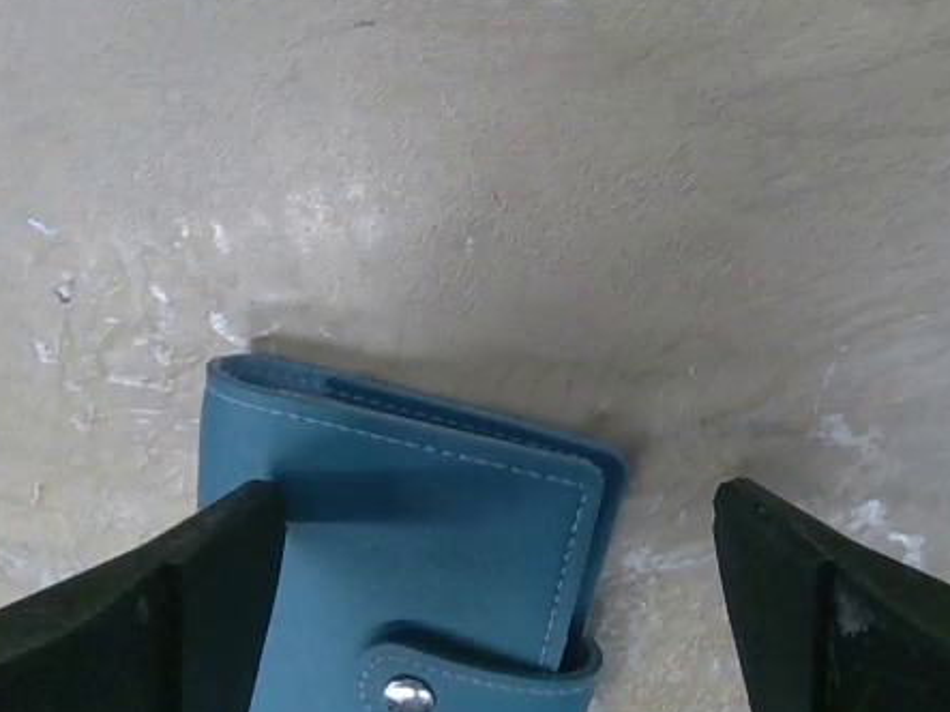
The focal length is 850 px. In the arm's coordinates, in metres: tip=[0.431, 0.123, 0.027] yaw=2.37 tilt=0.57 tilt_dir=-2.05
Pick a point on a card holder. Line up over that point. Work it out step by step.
Card holder: pixel (427, 588)
Going straight down, the gripper lands at: (498, 497)
Error right in the picture: about -0.012 m
Error up in the picture: about -0.015 m
Picture right, in the arm's axes = (cos(yaw), sin(yaw)) = (cos(2.37), sin(2.37)) = (-0.717, 0.697)
Picture up, in the arm's axes = (-sin(yaw), cos(yaw)) = (-0.697, -0.717)
Move = error right * picture right + error up * picture up = -0.012 * (-0.717, 0.697) + (-0.015) * (-0.697, -0.717) = (0.019, 0.002) m
Goal = tip + move = (0.431, 0.123) + (0.019, 0.002) = (0.450, 0.125) m
Distance to move = sqrt(0.019^2 + 0.002^2) = 0.019 m
Already lined up (within 0.02 m)? 0.019 < 0.02, so yes
